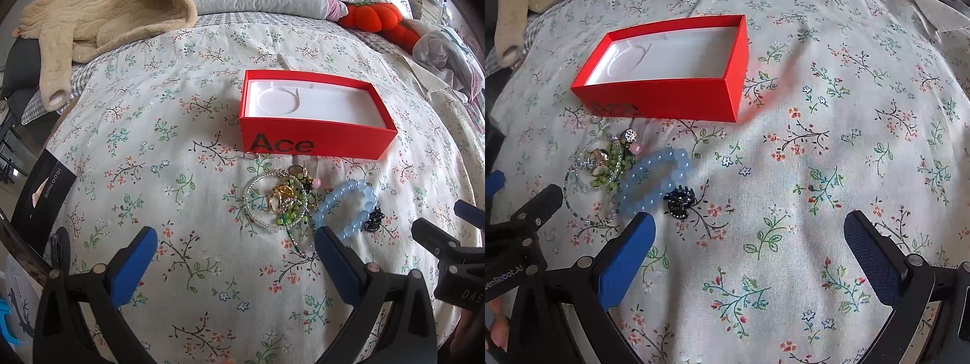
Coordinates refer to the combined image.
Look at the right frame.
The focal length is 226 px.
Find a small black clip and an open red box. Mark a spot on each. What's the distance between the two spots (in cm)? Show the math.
Small black clip: at (679, 203), depth ≈ 16.2 cm
Open red box: at (662, 100), depth ≈ 18.4 cm
Offset across the image ≈ 8.6 cm
Depth offset = 18.4 - 16.2 = 2.2 cm
Distance = √(offset across the image² + depth offset²) = √(8.6² + 2.2²) = 8.9 cm
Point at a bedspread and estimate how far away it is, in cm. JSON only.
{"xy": [860, 111], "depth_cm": 20.9}
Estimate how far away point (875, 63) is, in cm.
24.1
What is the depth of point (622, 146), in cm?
20.3
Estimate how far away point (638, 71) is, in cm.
20.2
